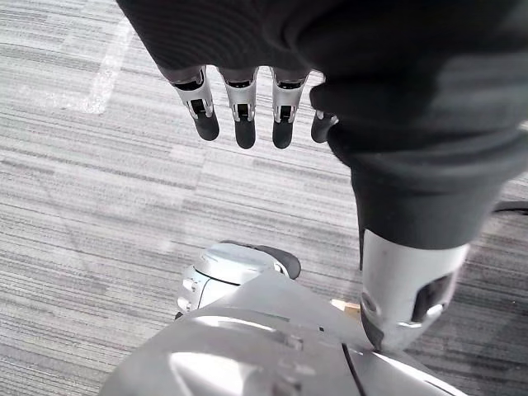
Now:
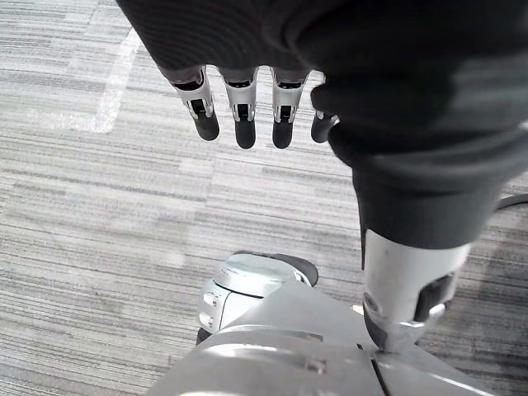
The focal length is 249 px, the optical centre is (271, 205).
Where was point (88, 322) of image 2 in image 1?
[70, 301]
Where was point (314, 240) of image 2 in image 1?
[300, 234]
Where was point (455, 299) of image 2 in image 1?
hidden
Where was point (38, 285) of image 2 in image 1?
[22, 262]
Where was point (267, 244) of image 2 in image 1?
[253, 236]
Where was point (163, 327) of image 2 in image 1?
[145, 311]
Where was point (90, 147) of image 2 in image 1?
[81, 127]
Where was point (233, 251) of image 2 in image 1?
[219, 240]
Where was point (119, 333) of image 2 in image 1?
[100, 314]
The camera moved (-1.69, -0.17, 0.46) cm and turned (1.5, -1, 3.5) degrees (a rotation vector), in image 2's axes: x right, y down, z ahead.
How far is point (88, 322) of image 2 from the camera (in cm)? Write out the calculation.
In image 1: (70, 301)
Lens distortion: small
Corrected for the turn = (70, 301) rotated by (-1.5, 1, -3.5) degrees = (81, 319)
Parallax in x = 81 − 88 = -7 px, too small to triangulate
Estimated depth ≈ 50.6 cm
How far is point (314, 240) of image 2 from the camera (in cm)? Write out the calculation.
In image 1: (300, 234)
Lens distortion: small
Corrected for the turn = (300, 234) rotated by (-1.5, 1, -3.5) degrees = (306, 239)
Parallax in x = 306 − 314 = -8 px, too small to triangulate
Estimated depth ≈ 52.5 cm
